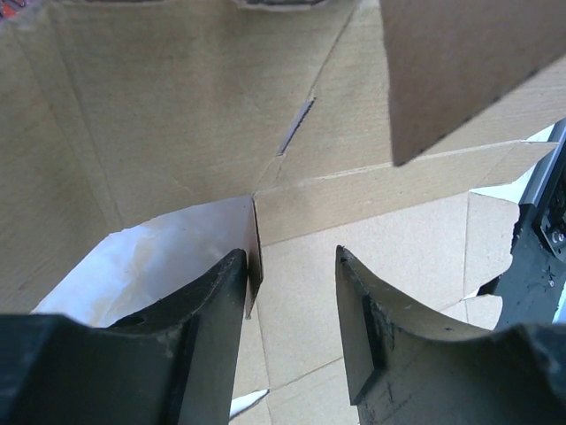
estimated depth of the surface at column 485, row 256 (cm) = 28.4
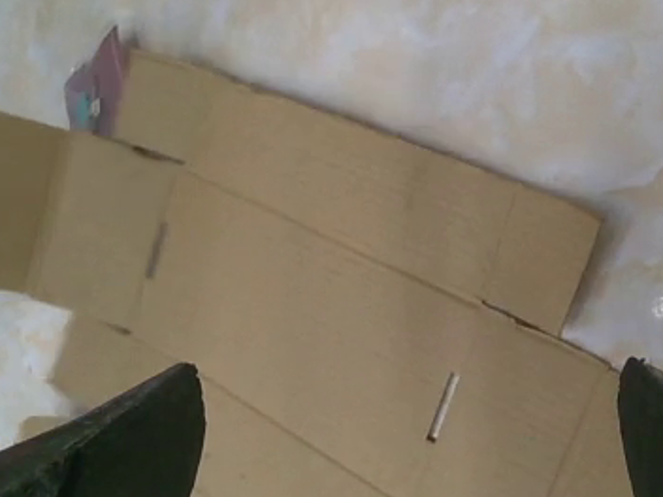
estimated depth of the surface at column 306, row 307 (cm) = 33.4
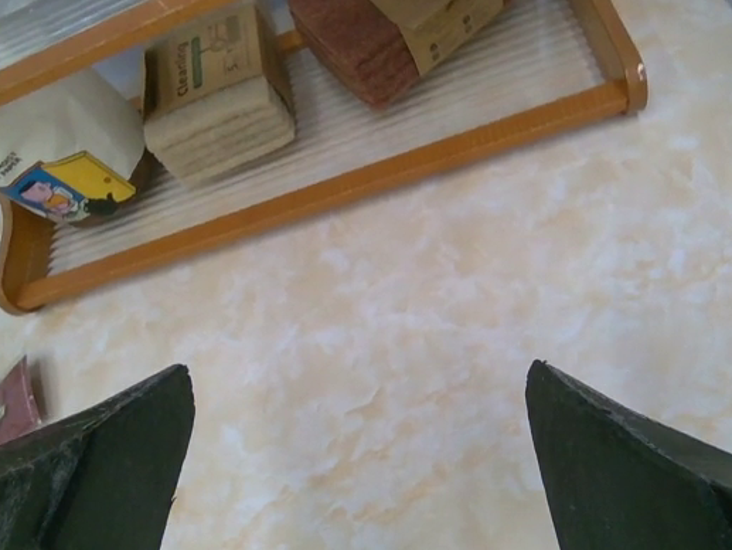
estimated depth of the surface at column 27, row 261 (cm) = 46.5
